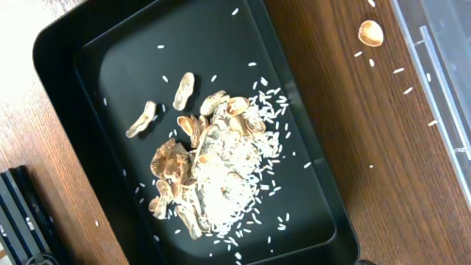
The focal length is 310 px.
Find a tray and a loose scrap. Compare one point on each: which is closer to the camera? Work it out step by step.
Tray: at (121, 57), depth ≈ 27.3 cm
Loose scrap: at (369, 34), depth ≈ 22.5 cm
Comparison: 22.5 < 27.3
Closer: loose scrap
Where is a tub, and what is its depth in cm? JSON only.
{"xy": [461, 85], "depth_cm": 21.8}
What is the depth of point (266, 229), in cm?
27.7
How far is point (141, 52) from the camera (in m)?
0.268
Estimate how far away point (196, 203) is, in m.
0.273
